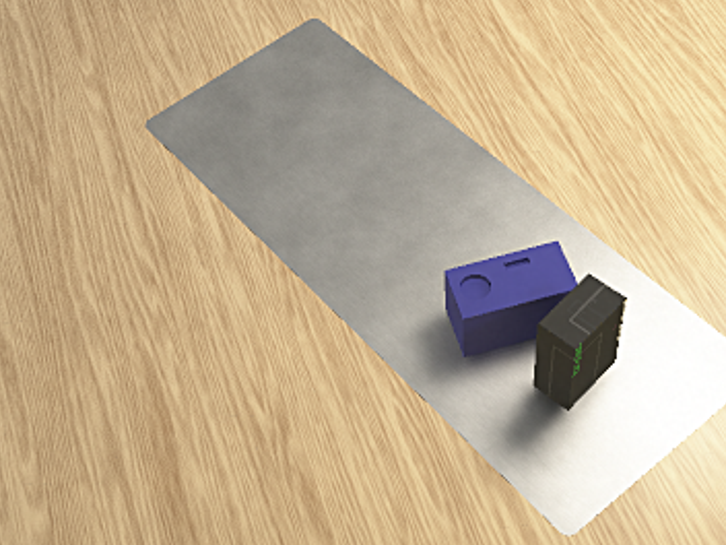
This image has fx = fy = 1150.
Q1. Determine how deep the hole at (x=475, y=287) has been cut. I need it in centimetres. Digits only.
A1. 0.5

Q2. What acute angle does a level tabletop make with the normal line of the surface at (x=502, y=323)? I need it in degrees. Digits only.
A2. 0

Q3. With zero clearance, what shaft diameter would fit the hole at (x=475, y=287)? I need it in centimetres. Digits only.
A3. 2.5

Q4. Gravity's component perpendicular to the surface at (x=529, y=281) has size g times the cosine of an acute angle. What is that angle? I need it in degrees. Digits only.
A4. 0

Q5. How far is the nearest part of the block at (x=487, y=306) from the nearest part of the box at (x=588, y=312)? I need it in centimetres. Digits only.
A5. 1.1

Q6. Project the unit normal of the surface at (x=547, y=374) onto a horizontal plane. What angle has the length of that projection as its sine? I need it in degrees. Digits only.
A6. 90

